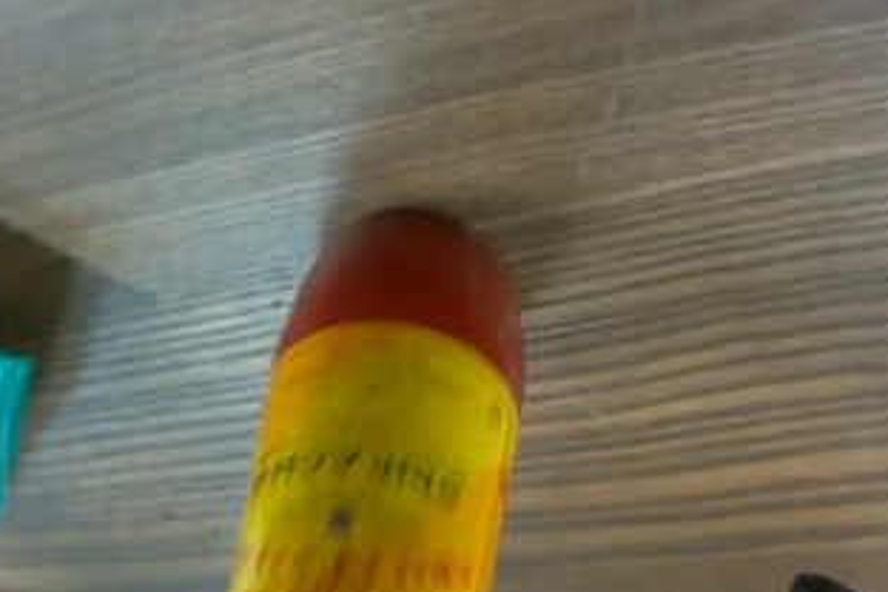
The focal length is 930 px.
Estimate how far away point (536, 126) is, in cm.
21.9
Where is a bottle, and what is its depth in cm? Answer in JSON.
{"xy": [385, 448], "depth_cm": 17.7}
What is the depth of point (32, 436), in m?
0.332
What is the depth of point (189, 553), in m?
0.361
